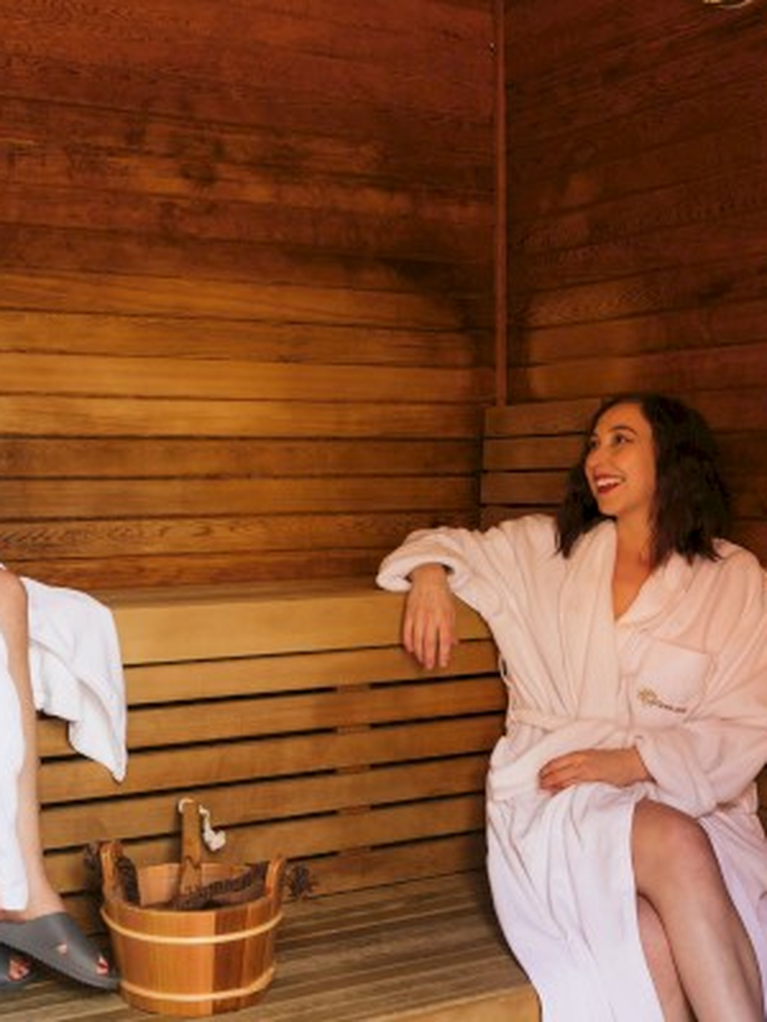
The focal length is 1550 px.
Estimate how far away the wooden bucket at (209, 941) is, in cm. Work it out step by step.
Endpoints: (100, 916), (282, 916)
Physical size: about 26.8 cm
Size in the image = 282 - 100 = 182 px
Distance from the camera = focal length * physical size / size in the image = 1550 * 26.8 / 182 = 228.2 cm
